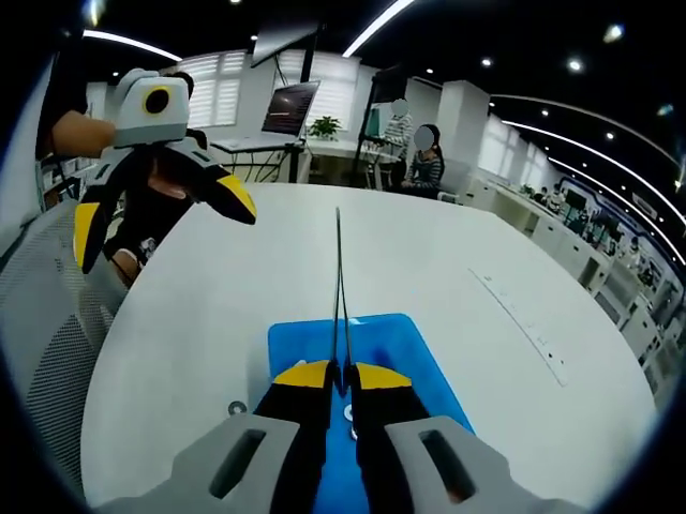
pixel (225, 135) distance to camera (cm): 334.0
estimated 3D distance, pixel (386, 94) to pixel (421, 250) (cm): 166.8
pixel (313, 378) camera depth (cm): 8.6
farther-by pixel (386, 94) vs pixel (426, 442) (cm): 138.5
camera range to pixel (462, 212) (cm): 76.2
